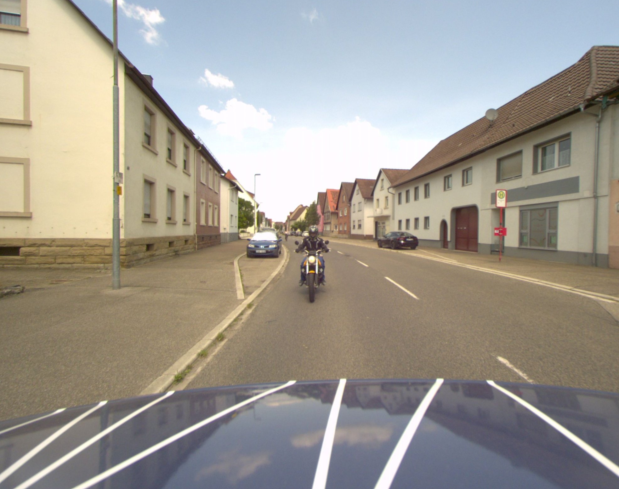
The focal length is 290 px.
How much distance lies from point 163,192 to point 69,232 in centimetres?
445

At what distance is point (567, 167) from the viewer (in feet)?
33.3

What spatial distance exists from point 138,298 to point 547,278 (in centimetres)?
1114

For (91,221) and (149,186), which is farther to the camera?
(149,186)

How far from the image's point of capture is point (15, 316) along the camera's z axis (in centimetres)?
572

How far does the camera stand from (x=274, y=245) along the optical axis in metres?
16.4

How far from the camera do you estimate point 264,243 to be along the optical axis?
16.5 m

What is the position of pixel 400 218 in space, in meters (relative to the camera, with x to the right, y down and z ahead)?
(9.57, -2.72, 28.31)

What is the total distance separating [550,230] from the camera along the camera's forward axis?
36.6 ft

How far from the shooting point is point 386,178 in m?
32.4

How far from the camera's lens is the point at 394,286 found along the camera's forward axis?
8.11 meters

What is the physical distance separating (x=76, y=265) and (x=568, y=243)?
1792 cm

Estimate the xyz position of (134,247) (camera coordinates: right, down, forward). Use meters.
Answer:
(-6.25, 0.07, 11.40)

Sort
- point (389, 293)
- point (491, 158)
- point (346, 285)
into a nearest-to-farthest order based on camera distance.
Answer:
1. point (389, 293)
2. point (346, 285)
3. point (491, 158)

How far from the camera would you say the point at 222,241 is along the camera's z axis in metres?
33.3

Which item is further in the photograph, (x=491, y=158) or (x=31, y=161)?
(x=491, y=158)

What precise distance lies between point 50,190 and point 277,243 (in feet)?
30.8

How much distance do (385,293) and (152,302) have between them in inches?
211

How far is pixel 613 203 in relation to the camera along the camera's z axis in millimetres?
8586

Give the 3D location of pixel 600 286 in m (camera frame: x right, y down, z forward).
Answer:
(7.52, 1.08, 6.53)

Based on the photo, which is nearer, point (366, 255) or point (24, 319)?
point (24, 319)

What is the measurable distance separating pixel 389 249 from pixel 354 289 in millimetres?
14537

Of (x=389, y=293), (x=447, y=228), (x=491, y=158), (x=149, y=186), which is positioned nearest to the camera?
(x=389, y=293)
